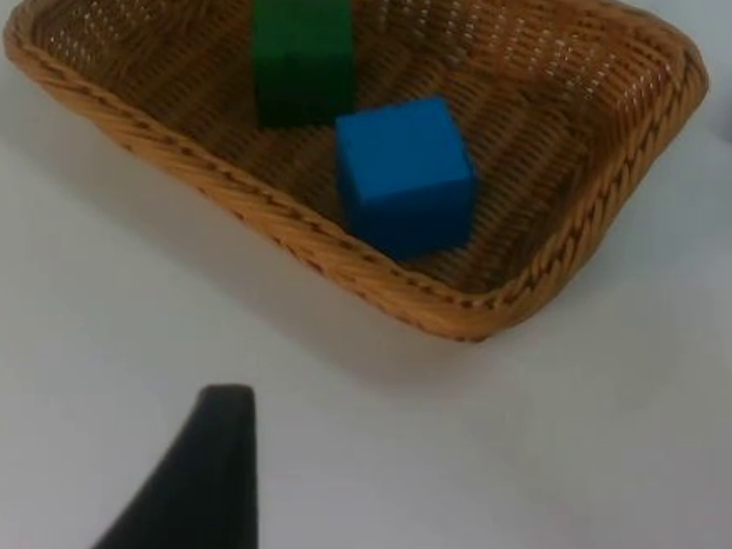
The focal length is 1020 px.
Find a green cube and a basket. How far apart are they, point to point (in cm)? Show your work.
Green cube: at (302, 55), depth ≈ 48.1 cm
Basket: at (179, 151), depth ≈ 44.5 cm
Difference in the image plane ≈ 7.1 cm
Depth difference = 48.1 − 44.5 = 3.6 cm
Straight-line distance = √(difference in the image plane² + depth difference²) = √(7.1² + 3.6²) = 8.0 cm
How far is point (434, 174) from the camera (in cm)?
42.8
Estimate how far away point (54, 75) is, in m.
0.475
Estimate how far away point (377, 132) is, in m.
0.446
